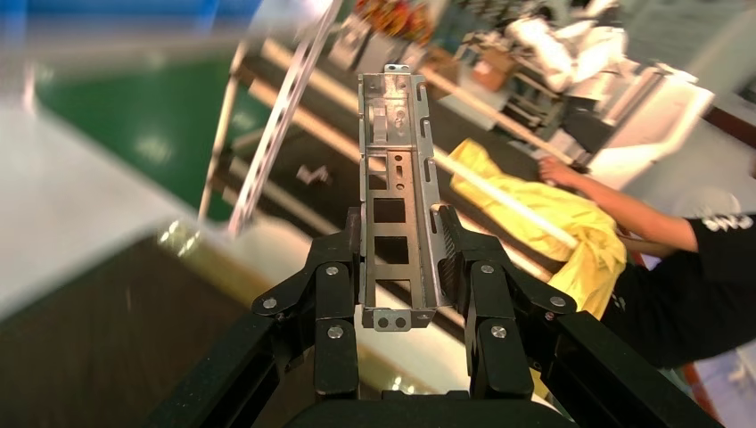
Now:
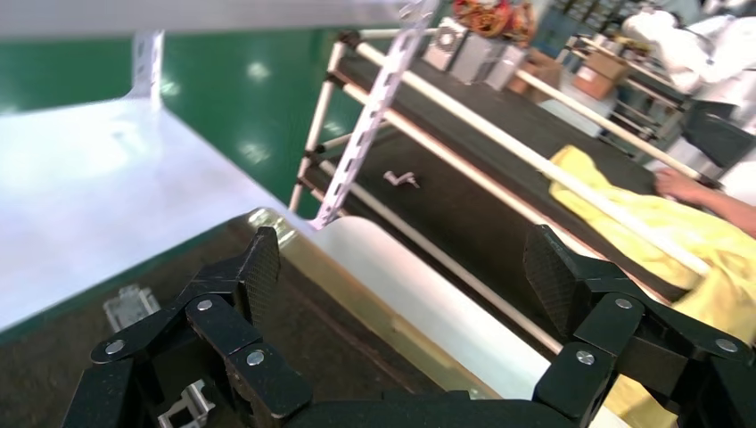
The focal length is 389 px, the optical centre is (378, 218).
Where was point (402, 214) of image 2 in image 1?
[317, 210]
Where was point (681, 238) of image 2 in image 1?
[556, 219]
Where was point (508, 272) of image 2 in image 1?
hidden
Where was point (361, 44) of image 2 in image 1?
[266, 42]
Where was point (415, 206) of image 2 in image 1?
[330, 201]
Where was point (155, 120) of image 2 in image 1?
[32, 131]
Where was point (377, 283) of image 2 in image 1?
hidden
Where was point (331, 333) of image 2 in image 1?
hidden
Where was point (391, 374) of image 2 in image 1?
hidden
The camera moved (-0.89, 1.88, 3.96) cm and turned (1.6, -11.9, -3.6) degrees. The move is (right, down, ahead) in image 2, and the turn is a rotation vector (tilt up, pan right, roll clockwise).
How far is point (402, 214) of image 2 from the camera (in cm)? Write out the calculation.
In image 1: (317, 210)
Lens distortion: small
With the camera's turn undone = (317, 210) rotated by (-1.6, 11.9, 3.6) degrees = (399, 220)
Shift in y = 220 − 214 = 6 px, too small to triangulate
Estimated depth ≈ 123.5 cm
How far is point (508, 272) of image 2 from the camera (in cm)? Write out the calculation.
In image 1: hidden, so can't triangulate
Estimated depth ≈ 124.4 cm
